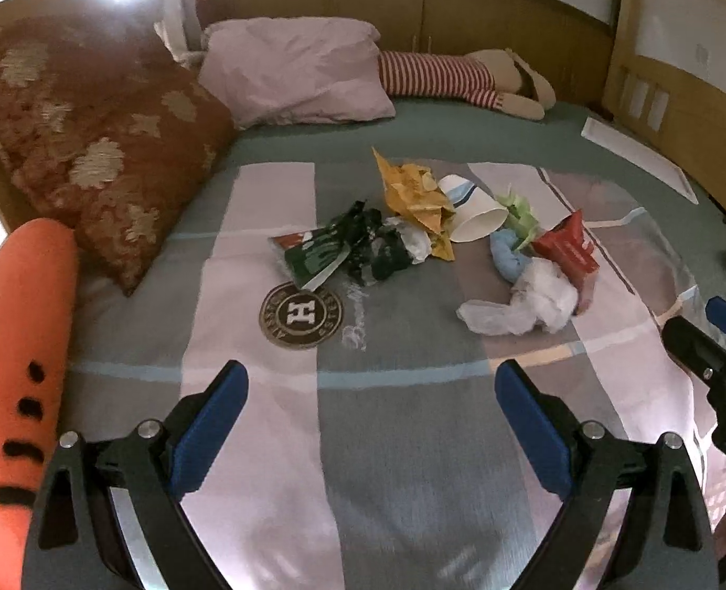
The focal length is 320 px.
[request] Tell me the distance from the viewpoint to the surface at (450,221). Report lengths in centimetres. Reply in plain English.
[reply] Measured from the camera, the surface at (450,221) is 37.2 centimetres away.
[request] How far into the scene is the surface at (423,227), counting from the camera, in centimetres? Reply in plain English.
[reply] Looking through the camera, the surface at (423,227) is about 31.2 centimetres away.
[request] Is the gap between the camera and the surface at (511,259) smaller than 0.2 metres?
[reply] No
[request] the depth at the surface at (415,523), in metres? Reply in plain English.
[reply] Seen from the camera, the surface at (415,523) lies at a depth of 0.187 metres.
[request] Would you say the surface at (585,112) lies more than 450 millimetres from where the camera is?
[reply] Yes
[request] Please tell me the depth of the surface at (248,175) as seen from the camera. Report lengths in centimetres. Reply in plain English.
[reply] The estimated depth of the surface at (248,175) from the camera is 48.7 centimetres.
